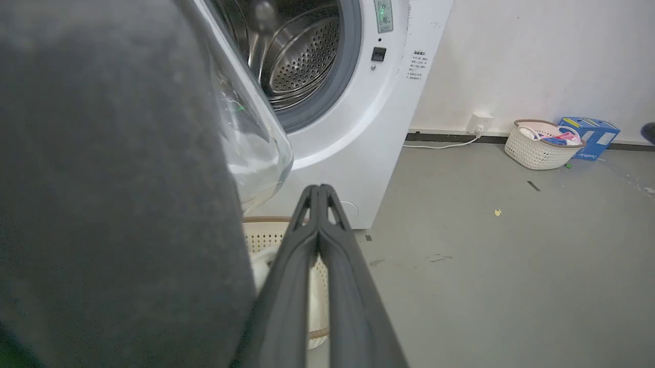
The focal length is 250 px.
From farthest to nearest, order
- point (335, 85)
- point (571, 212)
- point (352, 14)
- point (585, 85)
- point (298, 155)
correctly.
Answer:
point (585, 85)
point (571, 212)
point (298, 155)
point (335, 85)
point (352, 14)

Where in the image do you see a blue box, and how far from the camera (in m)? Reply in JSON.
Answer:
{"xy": [589, 136], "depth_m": 1.187}

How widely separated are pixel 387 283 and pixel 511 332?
0.302 metres

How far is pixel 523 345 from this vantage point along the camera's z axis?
541 millimetres

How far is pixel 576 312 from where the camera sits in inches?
24.07

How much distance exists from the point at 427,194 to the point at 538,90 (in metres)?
0.798

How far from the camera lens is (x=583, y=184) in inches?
42.89

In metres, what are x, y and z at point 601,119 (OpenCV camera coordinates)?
(1.511, -0.319, 1.287)

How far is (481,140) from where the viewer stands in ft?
4.225

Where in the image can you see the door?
(102, 179)

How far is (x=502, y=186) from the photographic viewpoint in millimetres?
1013

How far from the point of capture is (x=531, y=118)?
122.6 cm

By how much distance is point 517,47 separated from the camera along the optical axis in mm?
985

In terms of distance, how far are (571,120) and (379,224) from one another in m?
1.228

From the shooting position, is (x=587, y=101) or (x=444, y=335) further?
(x=587, y=101)

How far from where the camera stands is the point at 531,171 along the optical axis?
1.126m

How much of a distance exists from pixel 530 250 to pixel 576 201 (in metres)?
0.468

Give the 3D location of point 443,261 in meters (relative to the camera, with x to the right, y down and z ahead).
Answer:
(0.334, 0.239, 0.702)

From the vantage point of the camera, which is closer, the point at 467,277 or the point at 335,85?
the point at 335,85
